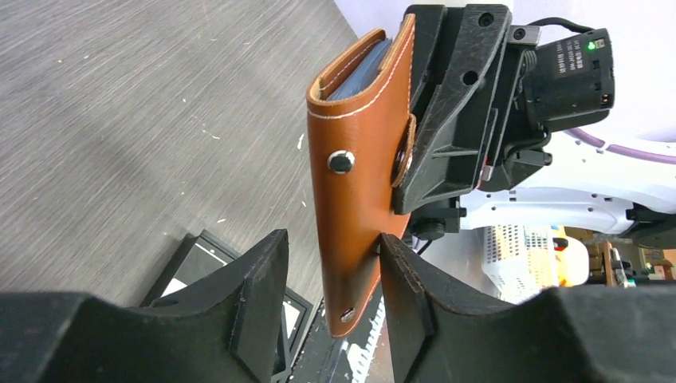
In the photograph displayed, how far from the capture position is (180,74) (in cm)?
37.8

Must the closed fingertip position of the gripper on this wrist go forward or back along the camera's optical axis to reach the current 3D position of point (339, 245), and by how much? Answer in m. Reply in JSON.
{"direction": "back", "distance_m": 0.041}

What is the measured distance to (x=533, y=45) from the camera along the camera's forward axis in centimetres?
18.6

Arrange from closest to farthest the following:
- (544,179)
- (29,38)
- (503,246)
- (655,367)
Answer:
(655,367), (29,38), (544,179), (503,246)

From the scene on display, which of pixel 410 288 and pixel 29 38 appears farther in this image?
pixel 29 38

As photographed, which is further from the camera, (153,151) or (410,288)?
(153,151)

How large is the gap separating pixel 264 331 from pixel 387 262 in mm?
44

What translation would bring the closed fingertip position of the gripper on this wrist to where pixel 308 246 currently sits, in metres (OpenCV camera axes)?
(-0.036, 0.056, 0.319)

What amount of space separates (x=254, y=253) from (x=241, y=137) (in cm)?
33.4

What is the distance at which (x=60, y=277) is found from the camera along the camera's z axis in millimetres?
272

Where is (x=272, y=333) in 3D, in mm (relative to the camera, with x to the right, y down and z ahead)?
(-20, 42, 103)

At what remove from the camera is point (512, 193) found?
0.44m

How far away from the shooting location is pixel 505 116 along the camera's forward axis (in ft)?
0.66

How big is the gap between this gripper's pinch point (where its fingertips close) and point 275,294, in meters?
0.05

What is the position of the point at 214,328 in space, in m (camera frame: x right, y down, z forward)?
(-0.020, 0.023, 0.057)

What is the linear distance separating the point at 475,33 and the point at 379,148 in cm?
11.3

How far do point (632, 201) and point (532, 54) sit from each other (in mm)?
245

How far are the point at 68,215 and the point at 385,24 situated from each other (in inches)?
22.64

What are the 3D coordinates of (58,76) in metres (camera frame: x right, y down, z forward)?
(-0.243, -0.100, 0.296)

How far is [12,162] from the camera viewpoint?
0.866 ft

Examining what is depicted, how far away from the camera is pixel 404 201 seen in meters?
0.15

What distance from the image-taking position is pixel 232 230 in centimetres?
39.0

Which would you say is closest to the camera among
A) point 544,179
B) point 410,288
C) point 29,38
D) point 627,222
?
point 410,288

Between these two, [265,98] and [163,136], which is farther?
[265,98]

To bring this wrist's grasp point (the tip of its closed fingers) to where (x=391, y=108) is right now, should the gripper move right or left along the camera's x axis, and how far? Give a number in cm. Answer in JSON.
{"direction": "right", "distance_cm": 2.1}

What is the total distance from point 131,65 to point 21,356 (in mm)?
386

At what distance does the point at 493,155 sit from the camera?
206 millimetres
